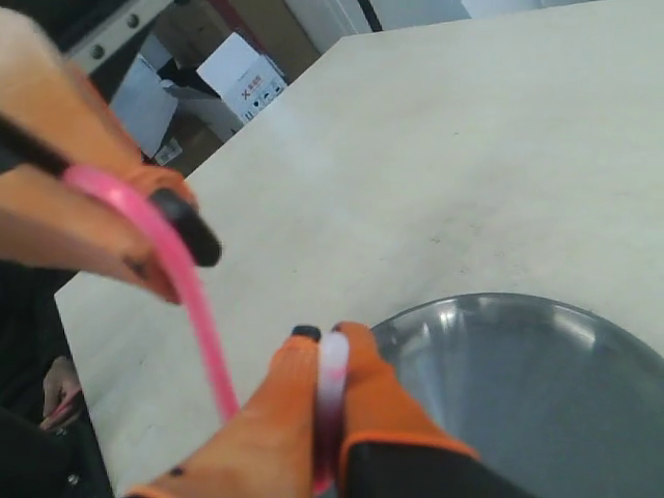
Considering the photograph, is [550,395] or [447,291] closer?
[550,395]

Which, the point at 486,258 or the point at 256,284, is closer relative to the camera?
the point at 486,258

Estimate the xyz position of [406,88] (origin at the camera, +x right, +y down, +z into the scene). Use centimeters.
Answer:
(10.7, -20.1, 69.6)

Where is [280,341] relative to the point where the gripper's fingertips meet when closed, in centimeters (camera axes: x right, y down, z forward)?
(-4.1, 6.2, 33.5)

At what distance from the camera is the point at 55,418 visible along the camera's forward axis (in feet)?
2.64

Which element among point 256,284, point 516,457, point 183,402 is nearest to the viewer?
point 516,457

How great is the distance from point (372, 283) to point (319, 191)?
8.02 inches

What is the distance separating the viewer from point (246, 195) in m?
0.72

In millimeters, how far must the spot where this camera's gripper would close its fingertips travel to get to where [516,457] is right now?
212

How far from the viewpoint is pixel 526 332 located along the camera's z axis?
324 millimetres

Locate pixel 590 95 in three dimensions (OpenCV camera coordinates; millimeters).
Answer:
(242, -129, 473)

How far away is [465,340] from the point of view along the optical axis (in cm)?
34.5

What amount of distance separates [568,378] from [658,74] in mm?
307

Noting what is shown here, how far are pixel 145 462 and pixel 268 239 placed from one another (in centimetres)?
26.0

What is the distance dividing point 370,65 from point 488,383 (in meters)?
0.63

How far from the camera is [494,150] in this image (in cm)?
49.1

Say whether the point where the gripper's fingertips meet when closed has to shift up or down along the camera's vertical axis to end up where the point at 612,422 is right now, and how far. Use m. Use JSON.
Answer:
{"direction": "down", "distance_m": 0.064}

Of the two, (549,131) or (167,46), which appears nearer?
(549,131)

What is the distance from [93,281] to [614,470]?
0.73m

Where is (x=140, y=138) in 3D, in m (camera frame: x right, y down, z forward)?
(-0.653, -0.343, 1.799)

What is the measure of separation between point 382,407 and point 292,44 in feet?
6.81

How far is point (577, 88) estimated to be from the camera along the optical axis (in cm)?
49.2

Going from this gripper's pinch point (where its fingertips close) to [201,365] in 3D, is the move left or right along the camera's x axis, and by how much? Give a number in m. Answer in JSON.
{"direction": "left", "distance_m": 0.119}

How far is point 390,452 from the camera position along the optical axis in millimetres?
69

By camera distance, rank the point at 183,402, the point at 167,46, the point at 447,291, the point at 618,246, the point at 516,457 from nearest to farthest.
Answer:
the point at 516,457, the point at 618,246, the point at 447,291, the point at 183,402, the point at 167,46

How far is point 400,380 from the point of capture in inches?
13.89

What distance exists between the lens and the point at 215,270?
2.007 ft
